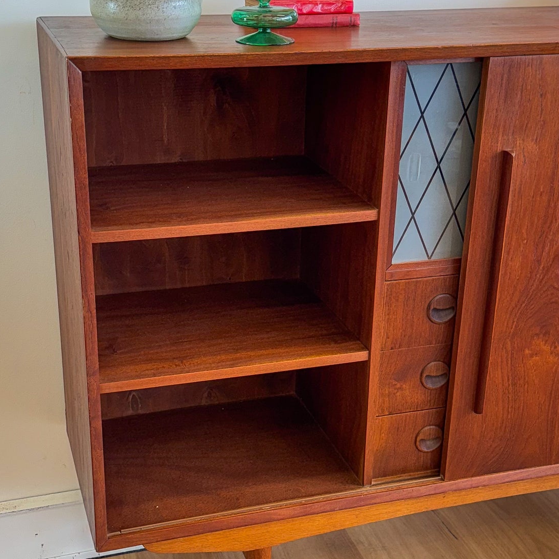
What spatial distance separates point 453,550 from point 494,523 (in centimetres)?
12

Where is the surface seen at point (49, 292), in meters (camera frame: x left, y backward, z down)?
(0.38, -1.39, 0.02)

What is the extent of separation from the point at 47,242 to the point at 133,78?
1.00 feet

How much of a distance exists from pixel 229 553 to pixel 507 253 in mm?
773

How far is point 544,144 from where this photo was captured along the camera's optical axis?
1.12 m

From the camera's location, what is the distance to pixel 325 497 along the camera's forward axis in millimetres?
1236

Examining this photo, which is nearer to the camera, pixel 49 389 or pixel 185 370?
pixel 185 370

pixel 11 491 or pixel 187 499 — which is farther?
pixel 11 491

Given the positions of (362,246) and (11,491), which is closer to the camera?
(362,246)

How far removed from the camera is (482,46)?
104 cm

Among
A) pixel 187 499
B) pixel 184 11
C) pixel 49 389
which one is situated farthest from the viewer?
pixel 49 389

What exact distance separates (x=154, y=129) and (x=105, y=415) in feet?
1.63

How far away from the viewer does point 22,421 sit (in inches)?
56.8

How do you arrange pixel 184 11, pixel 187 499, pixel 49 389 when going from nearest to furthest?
pixel 184 11 < pixel 187 499 < pixel 49 389

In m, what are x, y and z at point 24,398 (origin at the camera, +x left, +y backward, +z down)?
(0.44, -1.43, 0.21)

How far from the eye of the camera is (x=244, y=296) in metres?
1.36

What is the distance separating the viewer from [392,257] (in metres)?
1.15

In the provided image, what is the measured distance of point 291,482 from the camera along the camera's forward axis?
1.27 m

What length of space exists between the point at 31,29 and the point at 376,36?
1.71 ft

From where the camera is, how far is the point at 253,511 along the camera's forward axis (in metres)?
1.20

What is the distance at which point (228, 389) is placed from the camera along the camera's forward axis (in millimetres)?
1498

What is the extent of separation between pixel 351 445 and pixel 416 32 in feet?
2.00

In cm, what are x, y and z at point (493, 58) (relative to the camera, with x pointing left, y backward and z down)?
(-26, -106, -27)
